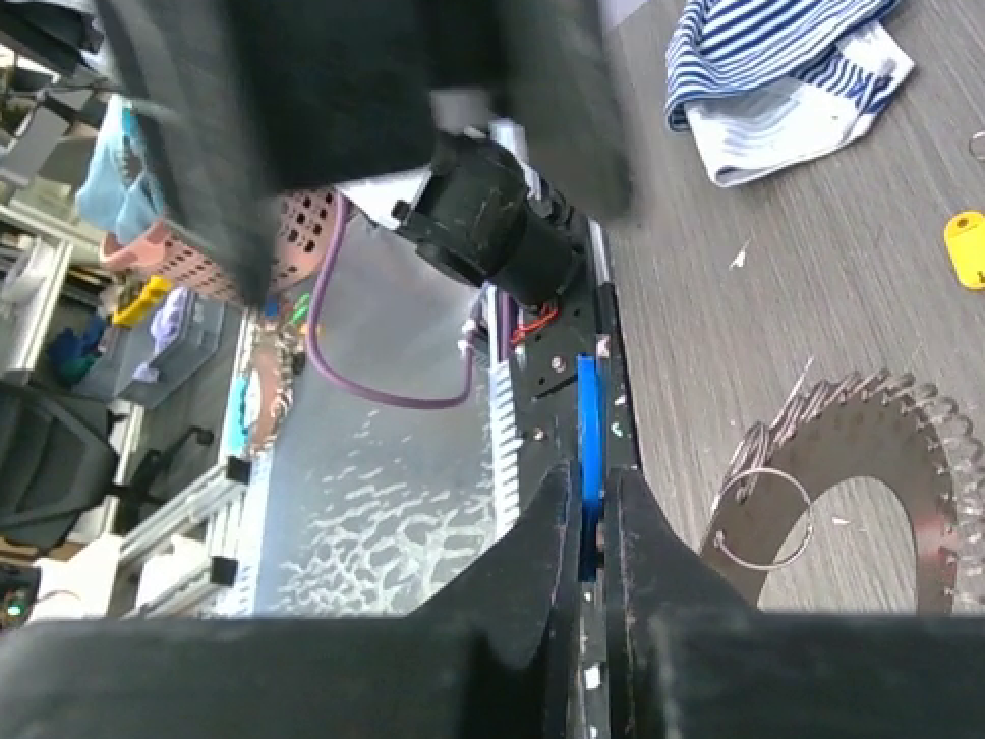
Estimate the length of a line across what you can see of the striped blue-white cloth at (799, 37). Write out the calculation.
True span: about 15.0 cm
Endpoints: (672, 37), (890, 37)
Apparent span = 890 - 672 = 218 px
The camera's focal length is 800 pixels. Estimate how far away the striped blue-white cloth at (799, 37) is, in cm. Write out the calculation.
Depth = focal length * true span / apparent span = 800 * 15.0 / 218 = 55.0 cm
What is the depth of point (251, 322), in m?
1.009
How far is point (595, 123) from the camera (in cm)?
11.4
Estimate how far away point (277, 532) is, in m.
0.781
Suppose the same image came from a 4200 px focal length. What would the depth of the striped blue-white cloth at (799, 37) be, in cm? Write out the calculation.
Depth = focal length * true span / apparent span = 4200 * 15.0 / 218 = 289.0 cm
